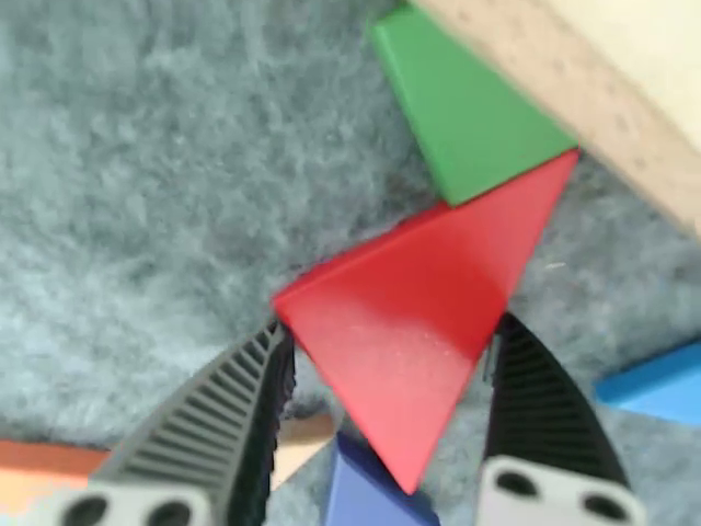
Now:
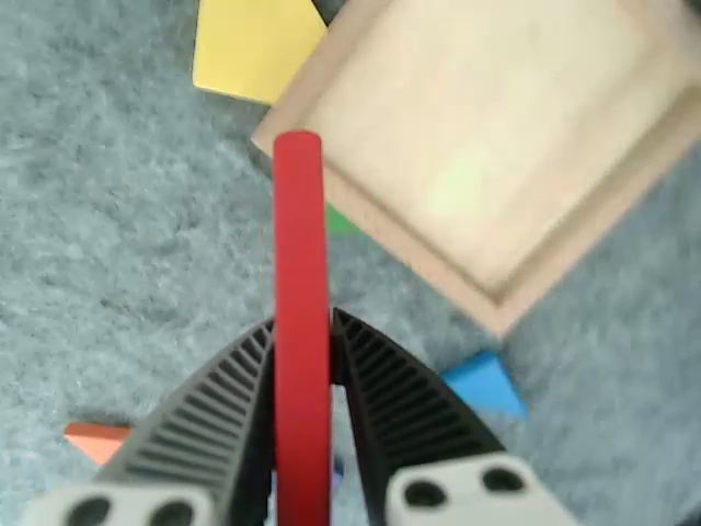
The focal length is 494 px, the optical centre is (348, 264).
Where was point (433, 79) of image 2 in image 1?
out of view
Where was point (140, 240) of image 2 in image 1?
[58, 76]
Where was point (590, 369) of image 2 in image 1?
out of view
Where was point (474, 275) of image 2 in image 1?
out of view
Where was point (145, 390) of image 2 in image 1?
[81, 385]
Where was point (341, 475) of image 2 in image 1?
[422, 516]
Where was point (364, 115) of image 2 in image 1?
out of view
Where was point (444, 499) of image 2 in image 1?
on the gripper
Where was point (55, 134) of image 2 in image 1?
out of view
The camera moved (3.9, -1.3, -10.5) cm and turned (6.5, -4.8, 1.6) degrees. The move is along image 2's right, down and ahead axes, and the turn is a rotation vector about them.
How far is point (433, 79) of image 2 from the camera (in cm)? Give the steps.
Match in image 1: out of view, so can't triangulate
Depth ≈ 17.5 cm
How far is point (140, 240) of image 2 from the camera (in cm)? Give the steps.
Match in image 1: (58, 76)
Lens distortion: small
Without the rotation = (58, 76) rotated by (-6.5, 4.8, -1.6) degrees = (116, 151)
Parallax in y = 151 − 240 = -89 px
Pixels from centre = 151 − 264 = -113 px
Depth = (focal length × move down − pixels from centre × move ahead) ÷ parallax = (494 × (-1.3) − (-113) × (-10.5)) ÷ (-89) = (-642.2 − 1186.5) ÷ (-89) = -1828.7 ÷ (-89) = 20.5 cm
